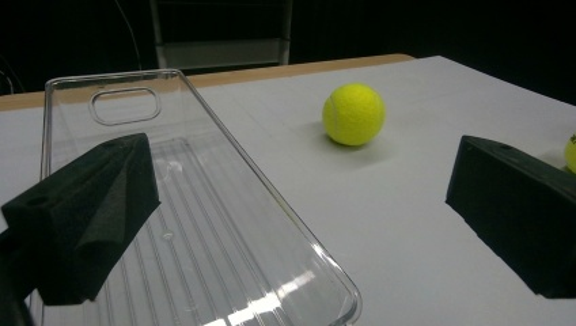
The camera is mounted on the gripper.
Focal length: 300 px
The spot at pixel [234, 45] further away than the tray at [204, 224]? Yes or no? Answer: Yes.
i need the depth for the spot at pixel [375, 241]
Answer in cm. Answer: 22.7 centimeters.
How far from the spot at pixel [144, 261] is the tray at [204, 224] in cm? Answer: 4.7 centimeters.
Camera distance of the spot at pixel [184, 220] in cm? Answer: 22.5 centimeters.
